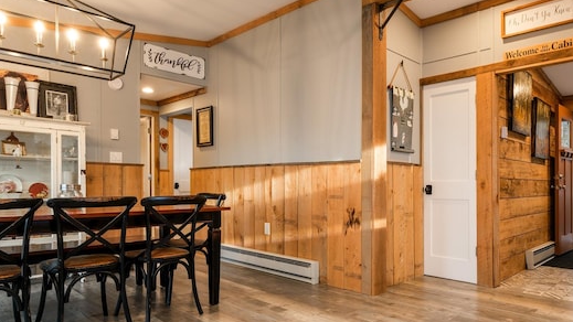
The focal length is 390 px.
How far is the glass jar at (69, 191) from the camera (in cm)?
319.7
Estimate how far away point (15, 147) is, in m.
3.621
